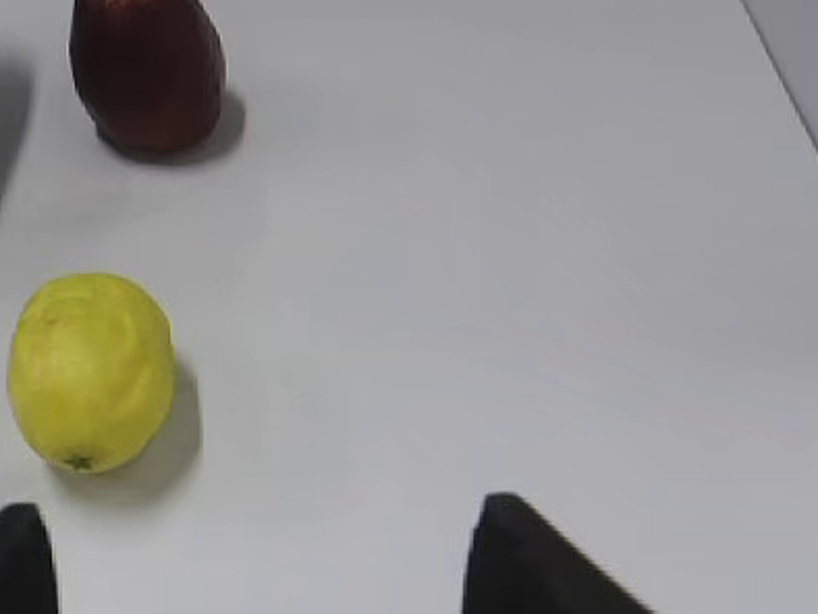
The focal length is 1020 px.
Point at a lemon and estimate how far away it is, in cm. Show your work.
Position in the image: (94, 357)
Endpoints: (91, 274), (91, 471)
Size in the image = 471 − 274 = 197 px
Actual size ≈ 6.8 cm
Depth = focal length × actual size / size in the image = 1020 × 6.8 / 197 = 35.2 cm
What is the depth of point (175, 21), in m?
0.435
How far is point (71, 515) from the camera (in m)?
0.370
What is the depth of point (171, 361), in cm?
35.7
